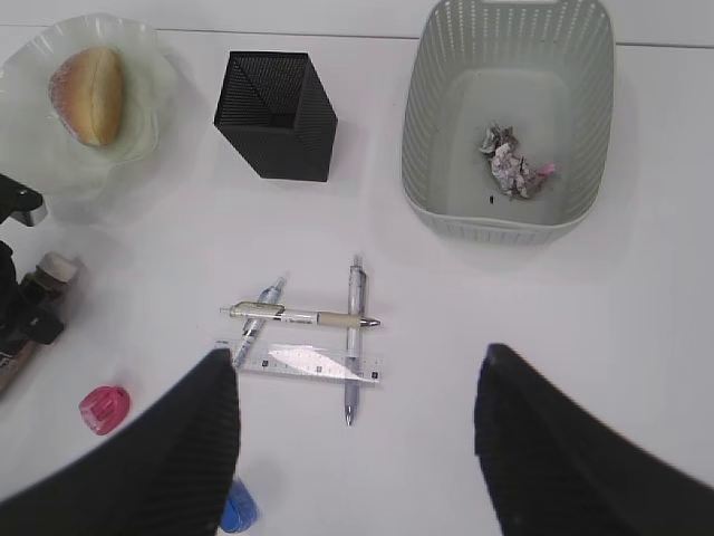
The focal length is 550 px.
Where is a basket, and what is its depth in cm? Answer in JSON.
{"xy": [529, 67], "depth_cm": 53.2}
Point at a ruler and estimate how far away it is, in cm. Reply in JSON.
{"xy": [306, 362], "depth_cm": 48.9}
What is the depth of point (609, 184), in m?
0.49
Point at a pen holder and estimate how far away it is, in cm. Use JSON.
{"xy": [276, 116], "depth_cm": 56.2}
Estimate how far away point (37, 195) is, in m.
0.48
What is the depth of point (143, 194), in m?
0.58
